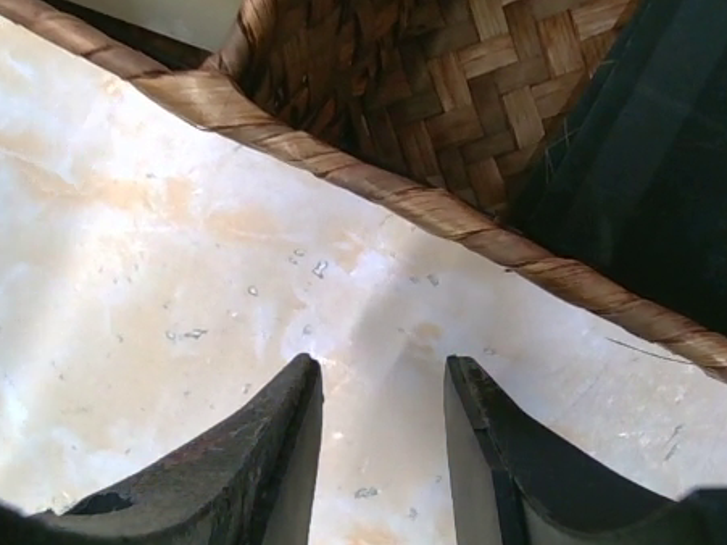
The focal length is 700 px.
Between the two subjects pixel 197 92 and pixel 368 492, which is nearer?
pixel 197 92

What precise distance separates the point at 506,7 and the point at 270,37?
8.2cm

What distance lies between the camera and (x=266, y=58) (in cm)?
10.4

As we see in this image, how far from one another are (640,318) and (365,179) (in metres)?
0.040

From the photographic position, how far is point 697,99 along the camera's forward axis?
0.478 feet

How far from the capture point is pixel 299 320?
7.07 inches

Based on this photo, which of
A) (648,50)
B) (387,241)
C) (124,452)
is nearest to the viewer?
(648,50)

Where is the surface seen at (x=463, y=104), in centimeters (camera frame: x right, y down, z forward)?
(2.4, -4.0, 16.5)

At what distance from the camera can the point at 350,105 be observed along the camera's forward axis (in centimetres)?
15.6

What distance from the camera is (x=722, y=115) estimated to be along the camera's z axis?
14.4 cm

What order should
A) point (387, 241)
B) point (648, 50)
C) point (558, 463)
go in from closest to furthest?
1. point (558, 463)
2. point (648, 50)
3. point (387, 241)

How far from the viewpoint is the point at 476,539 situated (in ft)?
0.315

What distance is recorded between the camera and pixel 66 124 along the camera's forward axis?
0.188 m

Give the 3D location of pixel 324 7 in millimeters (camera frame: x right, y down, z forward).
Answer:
(-6, -44, 116)

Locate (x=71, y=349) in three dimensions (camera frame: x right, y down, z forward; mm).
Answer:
(-79, 21, 194)

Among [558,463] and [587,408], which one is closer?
[558,463]

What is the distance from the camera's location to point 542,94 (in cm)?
16.1

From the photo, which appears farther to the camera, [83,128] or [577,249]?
[83,128]

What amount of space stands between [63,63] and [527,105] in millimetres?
121

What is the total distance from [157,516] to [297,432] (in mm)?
43

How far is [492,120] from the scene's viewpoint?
16.4cm

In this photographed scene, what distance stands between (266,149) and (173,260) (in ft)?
0.321

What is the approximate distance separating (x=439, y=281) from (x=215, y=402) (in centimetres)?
6.8
